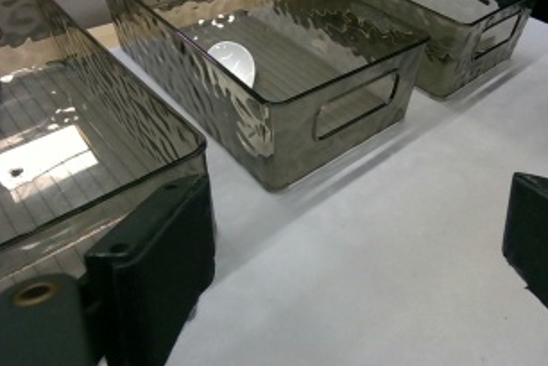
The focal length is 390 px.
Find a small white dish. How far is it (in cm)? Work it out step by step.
Position in the image: (228, 52)
Endpoints: (217, 43), (255, 73)
Size in the image = sqrt((255 - 217)^2 + (73 - 43)^2) = 48 px
Real size: about 4.5 cm
Depth = focal length * real size / size in the image = 390 * 4.5 / 48 = 36.6 cm
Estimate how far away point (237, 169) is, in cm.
28.3
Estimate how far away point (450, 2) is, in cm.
46.9
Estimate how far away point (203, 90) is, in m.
0.27
